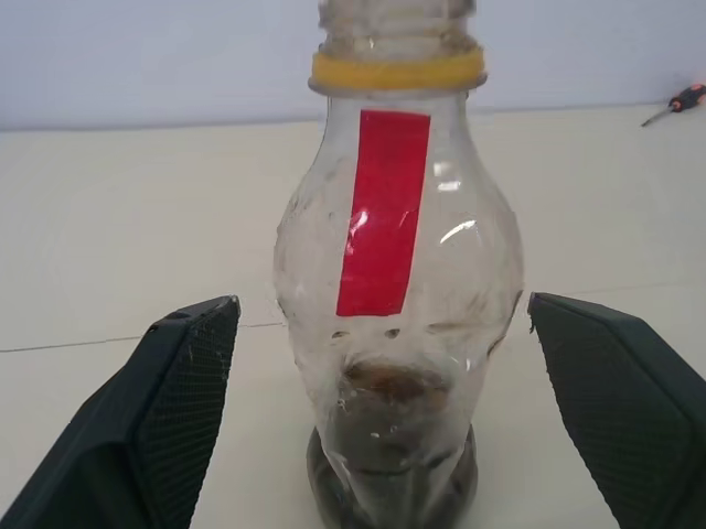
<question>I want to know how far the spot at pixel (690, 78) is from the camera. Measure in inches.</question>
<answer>23.8 inches</answer>
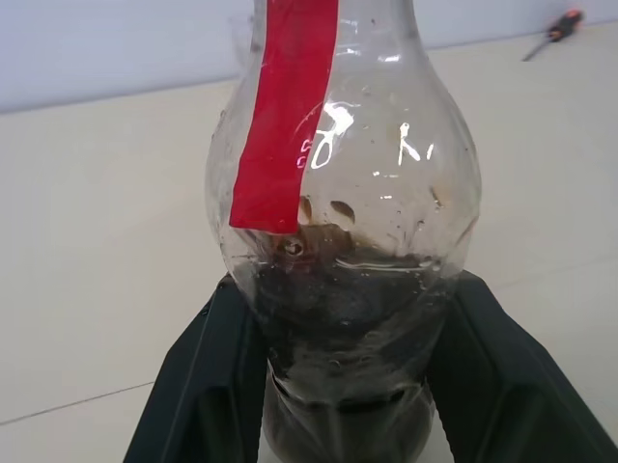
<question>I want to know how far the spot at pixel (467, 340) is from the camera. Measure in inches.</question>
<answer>2.6 inches</answer>
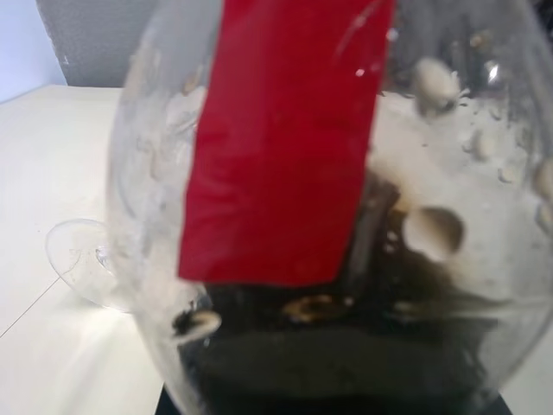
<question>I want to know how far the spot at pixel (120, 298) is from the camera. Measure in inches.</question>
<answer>9.2 inches</answer>
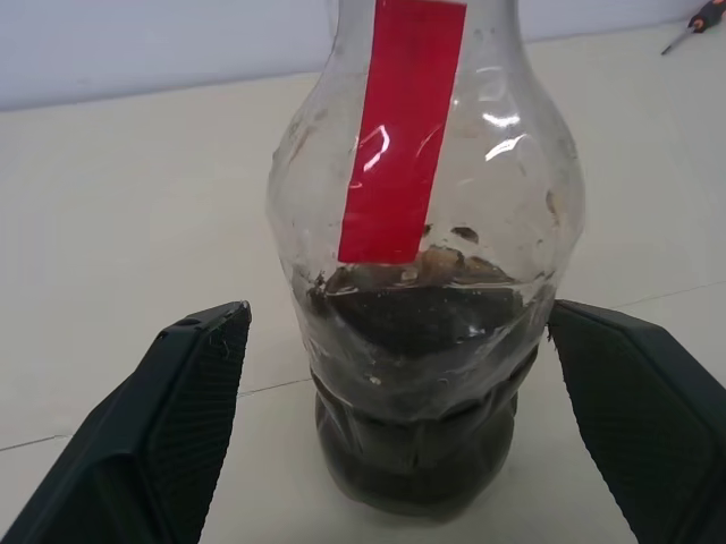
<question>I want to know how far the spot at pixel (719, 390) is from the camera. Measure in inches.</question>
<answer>2.5 inches</answer>
